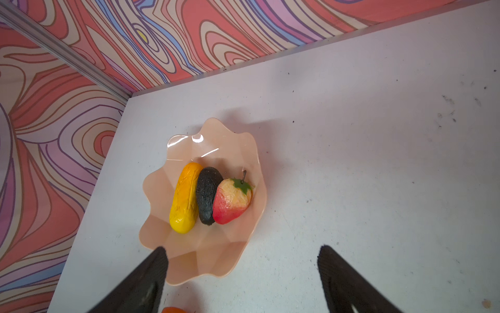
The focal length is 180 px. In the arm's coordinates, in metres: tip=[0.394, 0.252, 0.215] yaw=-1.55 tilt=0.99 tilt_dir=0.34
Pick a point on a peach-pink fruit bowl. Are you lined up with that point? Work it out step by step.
Peach-pink fruit bowl: pixel (216, 260)
Spot straight below the gripper: (298, 248)
Offset right in the picture ≈ -0.113 m
Offset up in the picture ≈ -0.014 m
Picture right, in the arm's axes = (cos(yaw), sin(yaw)) = (cos(-1.55), sin(-1.55)) = (0.021, -1.000)
Picture up, in the arm's axes = (-sin(yaw), cos(yaw)) = (1.000, 0.021)
Move = offset right × picture right + offset up × picture up = -0.113 × (0.021, -1.000) + (-0.014) × (1.000, 0.021) = (-0.016, 0.113) m
New position = tip + move = (0.394, 0.252) + (-0.016, 0.113) = (0.378, 0.365) m
Distance to move = √((-0.016)² + 0.113²) = 0.114 m
Lined up (within 0.02 m)? 0.114 ≥ 0.02, so no
